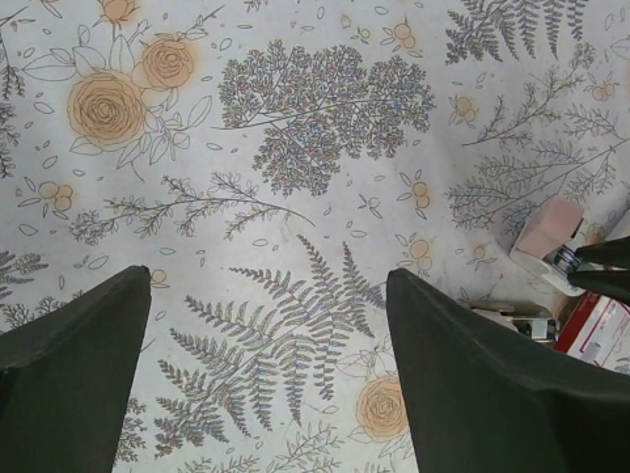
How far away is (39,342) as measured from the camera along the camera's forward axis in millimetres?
86

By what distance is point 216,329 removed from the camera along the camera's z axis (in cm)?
28.3

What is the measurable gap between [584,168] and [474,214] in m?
0.091

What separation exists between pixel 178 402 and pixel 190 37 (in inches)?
7.89

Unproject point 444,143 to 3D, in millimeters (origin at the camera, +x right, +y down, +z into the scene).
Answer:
(80, -58, 320)

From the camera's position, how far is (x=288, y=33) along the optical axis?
285mm

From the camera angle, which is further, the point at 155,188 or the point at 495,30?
the point at 495,30

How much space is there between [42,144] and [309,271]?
16.0 centimetres

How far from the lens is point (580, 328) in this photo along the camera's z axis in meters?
0.341

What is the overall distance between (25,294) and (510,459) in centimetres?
24.9

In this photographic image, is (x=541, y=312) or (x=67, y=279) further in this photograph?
(x=541, y=312)

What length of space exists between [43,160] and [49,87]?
38 mm

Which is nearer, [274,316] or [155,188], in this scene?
[155,188]

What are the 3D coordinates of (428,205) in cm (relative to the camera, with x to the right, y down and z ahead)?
(7.0, -2.0, 31.9)

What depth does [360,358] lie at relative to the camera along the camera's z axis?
1.023ft

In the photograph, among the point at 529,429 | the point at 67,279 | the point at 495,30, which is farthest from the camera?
the point at 495,30

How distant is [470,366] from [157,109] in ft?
0.747

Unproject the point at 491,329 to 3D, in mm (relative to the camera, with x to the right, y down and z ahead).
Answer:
(33, 17, 99)

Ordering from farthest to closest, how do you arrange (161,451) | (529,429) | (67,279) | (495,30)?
(495,30) → (161,451) → (67,279) → (529,429)

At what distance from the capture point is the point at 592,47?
0.350 meters

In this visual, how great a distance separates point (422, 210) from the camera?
31.8cm

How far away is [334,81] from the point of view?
295 millimetres

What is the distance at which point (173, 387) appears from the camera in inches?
10.95
